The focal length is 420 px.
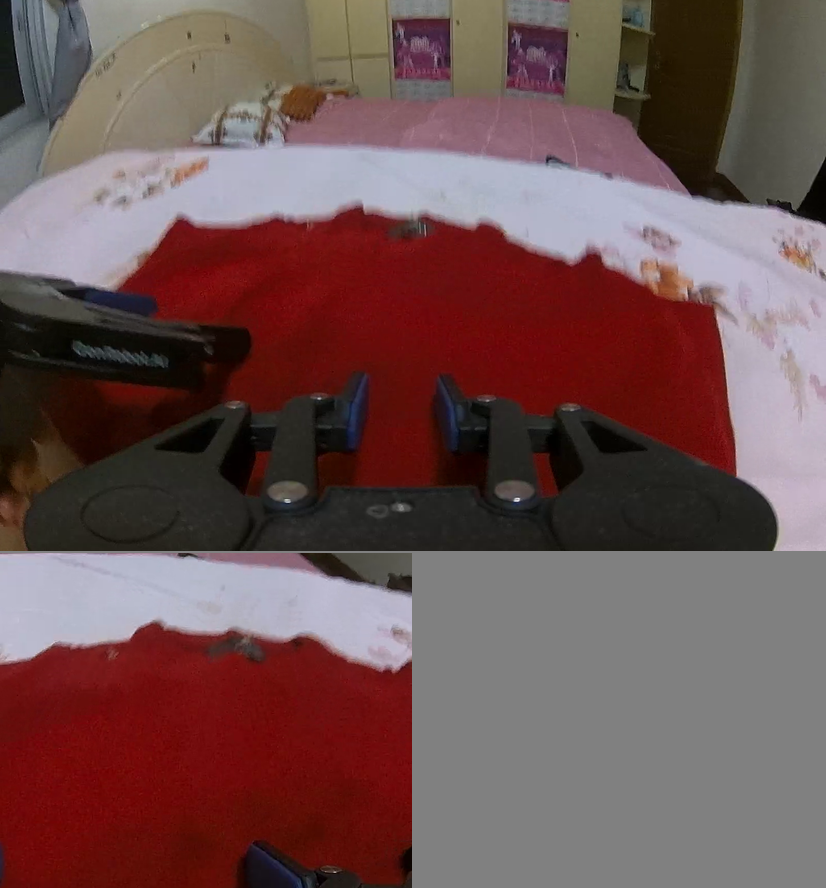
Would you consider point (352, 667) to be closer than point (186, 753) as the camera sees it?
No

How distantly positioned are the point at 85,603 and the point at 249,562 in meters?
0.934

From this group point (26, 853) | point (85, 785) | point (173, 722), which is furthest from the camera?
point (173, 722)

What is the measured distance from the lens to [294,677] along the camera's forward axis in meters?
0.264

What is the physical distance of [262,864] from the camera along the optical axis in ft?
0.436

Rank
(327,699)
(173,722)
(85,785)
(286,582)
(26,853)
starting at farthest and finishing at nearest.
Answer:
1. (286,582)
2. (327,699)
3. (173,722)
4. (85,785)
5. (26,853)

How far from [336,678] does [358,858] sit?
139mm

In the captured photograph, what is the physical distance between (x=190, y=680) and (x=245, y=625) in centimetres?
11.5

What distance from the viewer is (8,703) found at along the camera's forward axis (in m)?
0.192

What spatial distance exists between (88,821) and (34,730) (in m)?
0.060

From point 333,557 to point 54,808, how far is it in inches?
145.85

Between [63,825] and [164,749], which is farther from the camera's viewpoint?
[164,749]

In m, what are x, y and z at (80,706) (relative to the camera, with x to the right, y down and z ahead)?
(-0.061, -0.007, 0.202)

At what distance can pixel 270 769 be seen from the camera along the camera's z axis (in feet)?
0.647

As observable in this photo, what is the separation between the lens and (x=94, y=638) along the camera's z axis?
27.5cm

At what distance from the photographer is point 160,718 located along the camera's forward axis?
20.7cm

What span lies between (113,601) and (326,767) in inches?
8.20

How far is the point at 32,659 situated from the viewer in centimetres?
23.5

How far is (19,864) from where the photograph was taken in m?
0.131

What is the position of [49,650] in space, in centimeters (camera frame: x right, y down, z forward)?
(-9.4, -4.4, 24.6)

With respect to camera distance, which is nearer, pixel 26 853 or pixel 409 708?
pixel 26 853

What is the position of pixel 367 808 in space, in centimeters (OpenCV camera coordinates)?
(8.0, 4.1, 19.5)

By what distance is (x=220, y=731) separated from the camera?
209 mm
